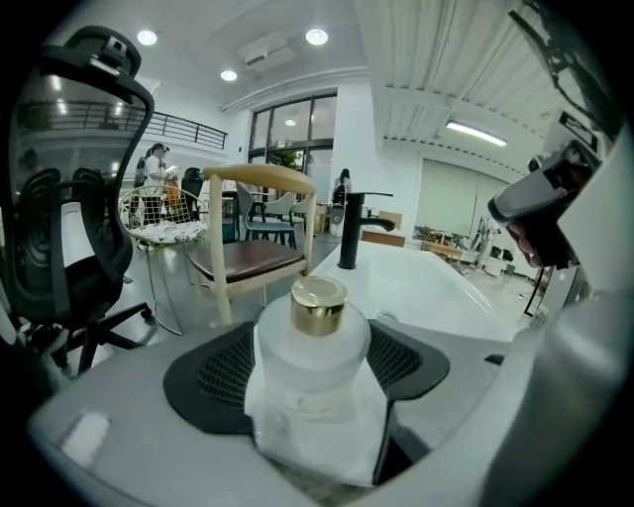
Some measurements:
Please determine how far apart the faucet @ (349, 231) and the point at (397, 202) are. Answer: 3.997 metres.
What's the camera's distance to the point at (429, 251)? Answer: 3.047 metres.
depth of the faucet @ (349, 231) Answer: 0.335 metres.
Tell me how far into the scene the point at (397, 202) sits, measured from the camera. Answer: 3.536 metres.
Which is closer: the point at (221, 241), the point at (443, 244)? Answer: The point at (221, 241).
